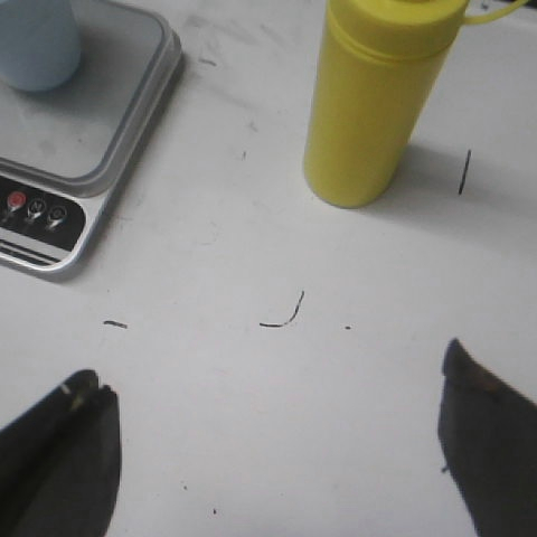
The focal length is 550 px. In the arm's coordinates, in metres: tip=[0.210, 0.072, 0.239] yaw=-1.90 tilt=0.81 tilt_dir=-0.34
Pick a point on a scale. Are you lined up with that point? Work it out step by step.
Scale: pixel (18, 170)
Where the gripper would land if it went straight down: (277, 481)
Error right in the image ≈ -0.159 m
Error up in the image ≈ 0.183 m
Image right, in the arm's axes = (cos(yaw), sin(yaw)) = (cos(-1.90), sin(-1.90)) = (-0.323, -0.946)
Image up, in the arm's axes = (-sin(yaw), cos(yaw)) = (0.946, -0.323)
Move = error right * image right + error up * image up = -0.159 * (-0.323, -0.946) + 0.183 * (0.946, -0.323) = (0.224, 0.091) m
New position = tip + move = (0.210, 0.072) + (0.224, 0.091) = (0.434, 0.163) m
Length of the move = sqrt(0.224^2 + 0.091^2) = 0.242 m
Lined up (within 0.02 m)? 0.242 >= 0.02, so no
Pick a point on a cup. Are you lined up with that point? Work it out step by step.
Cup: pixel (28, 38)
Where the gripper would land if it went straight down: (277, 481)
Error right in the image ≈ -0.135 m
Error up in the image ≈ 0.229 m
Image right, in the arm's axes = (cos(yaw), sin(yaw)) = (cos(-1.90), sin(-1.90)) = (-0.323, -0.946)
Image up, in the arm's axes = (-sin(yaw), cos(yaw)) = (0.946, -0.323)
Move = error right * image right + error up * image up = -0.135 * (-0.323, -0.946) + 0.229 * (0.946, -0.323) = (0.260, 0.054) m
New position = tip + move = (0.210, 0.072) + (0.260, 0.054) = (0.470, 0.126) m
Length of the move = sqrt(0.260^2 + 0.054^2) = 0.266 m
Lined up (within 0.02 m)? 0.266 >= 0.02, so no
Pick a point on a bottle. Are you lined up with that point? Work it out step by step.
Bottle: pixel (384, 47)
Where the gripper would land if it went straight down: (277, 481)
Error right in the image ≈ 0.052 m
Error up in the image ≈ 0.165 m
Image right, in the arm's axes = (cos(yaw), sin(yaw)) = (cos(-1.90), sin(-1.90)) = (-0.323, -0.946)
Image up, in the arm's axes = (-sin(yaw), cos(yaw)) = (0.946, -0.323)
Move = error right * image right + error up * image up = 0.052 * (-0.323, -0.946) + 0.165 * (0.946, -0.323) = (0.139, -0.102) m
New position = tip + move = (0.210, 0.072) + (0.139, -0.102) = (0.349, -0.030) m
Length of the move = sqrt(0.139^2 + (-0.102)^2) = 0.172 m
Lined up (within 0.02 m)? 0.172 >= 0.02, so no
